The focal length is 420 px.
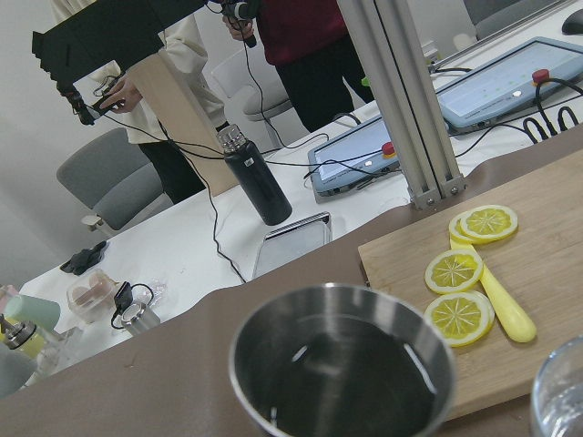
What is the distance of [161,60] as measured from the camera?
101.6 cm

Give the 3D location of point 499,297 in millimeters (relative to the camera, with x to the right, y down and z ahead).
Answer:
(186, 68, 379)

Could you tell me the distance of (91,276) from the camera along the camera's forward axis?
39.78 inches

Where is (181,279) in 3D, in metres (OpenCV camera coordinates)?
(-0.243, 0.130, 0.932)

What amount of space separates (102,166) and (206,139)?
1.310 meters

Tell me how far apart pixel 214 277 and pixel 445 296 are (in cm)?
56.6

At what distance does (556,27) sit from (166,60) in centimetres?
96.1

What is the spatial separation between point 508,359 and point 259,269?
48.1cm

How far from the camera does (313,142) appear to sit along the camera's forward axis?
1.184 m

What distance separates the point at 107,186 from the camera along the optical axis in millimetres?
2211

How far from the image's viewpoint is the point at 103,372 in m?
0.615

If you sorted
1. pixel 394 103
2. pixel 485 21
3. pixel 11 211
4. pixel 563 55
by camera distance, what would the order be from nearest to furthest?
1. pixel 394 103
2. pixel 563 55
3. pixel 485 21
4. pixel 11 211

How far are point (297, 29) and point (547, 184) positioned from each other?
1.094 metres

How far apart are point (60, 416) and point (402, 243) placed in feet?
1.699

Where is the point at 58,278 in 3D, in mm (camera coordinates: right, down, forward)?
(-702, 172, 1273)

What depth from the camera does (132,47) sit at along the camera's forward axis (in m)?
0.996

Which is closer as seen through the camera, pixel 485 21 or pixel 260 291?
pixel 260 291

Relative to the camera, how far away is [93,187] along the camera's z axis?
2.160 meters

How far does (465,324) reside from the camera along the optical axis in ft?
1.231

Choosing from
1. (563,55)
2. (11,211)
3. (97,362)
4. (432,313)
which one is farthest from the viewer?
(11,211)

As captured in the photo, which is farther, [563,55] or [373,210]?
[563,55]

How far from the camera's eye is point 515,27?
1.139 m

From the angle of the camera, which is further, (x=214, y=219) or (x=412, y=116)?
(x=214, y=219)
